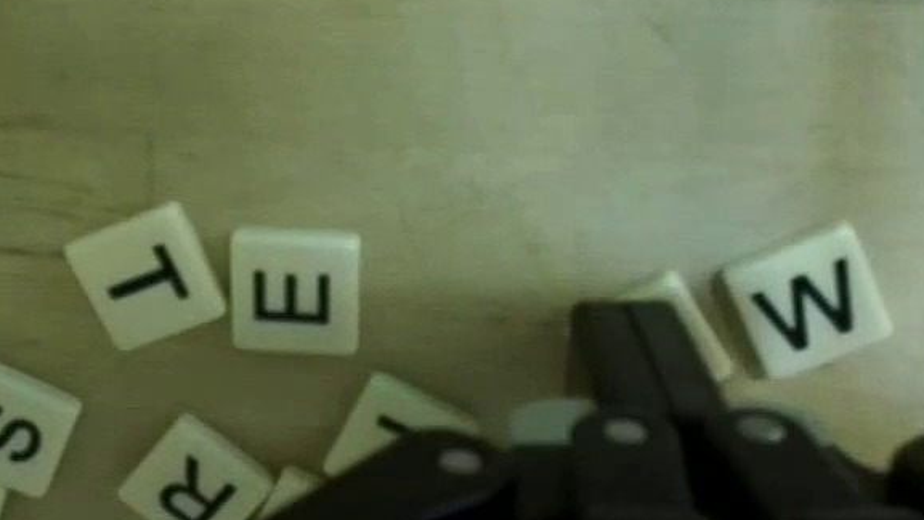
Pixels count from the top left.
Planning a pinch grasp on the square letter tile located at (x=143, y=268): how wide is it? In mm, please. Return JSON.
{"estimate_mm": 19}
